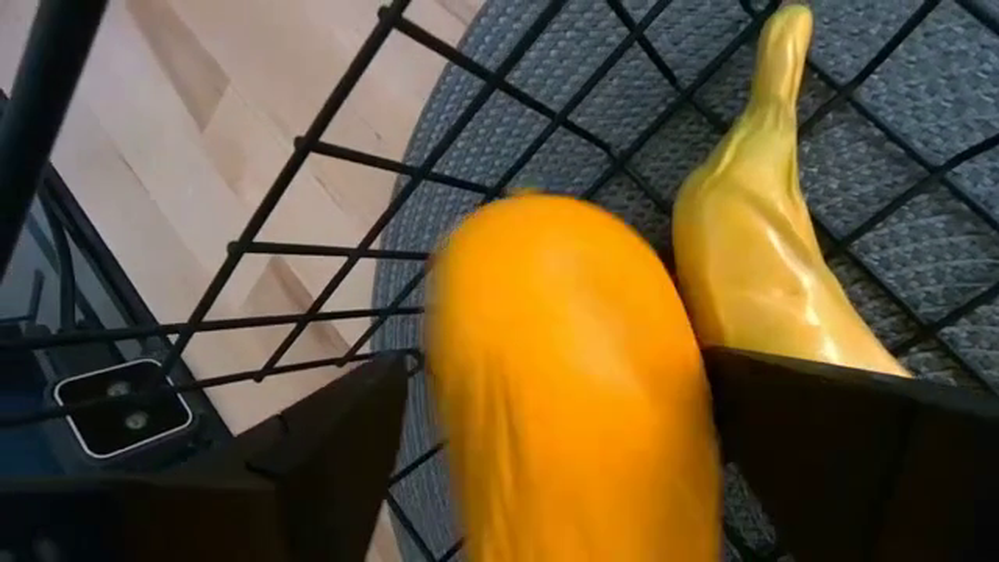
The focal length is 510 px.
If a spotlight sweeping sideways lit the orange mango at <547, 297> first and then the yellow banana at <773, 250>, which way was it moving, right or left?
right

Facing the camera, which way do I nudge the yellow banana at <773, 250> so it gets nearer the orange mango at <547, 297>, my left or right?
right

